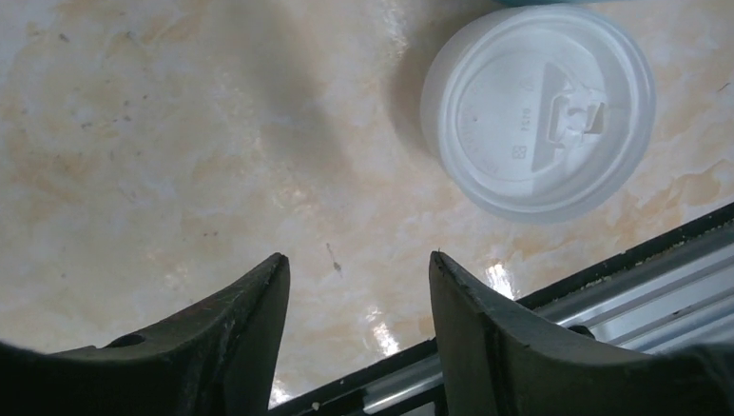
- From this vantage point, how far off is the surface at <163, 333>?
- 0.08 m.
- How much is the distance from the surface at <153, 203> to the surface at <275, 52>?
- 0.11 m.
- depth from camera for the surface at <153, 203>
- 0.23 m.
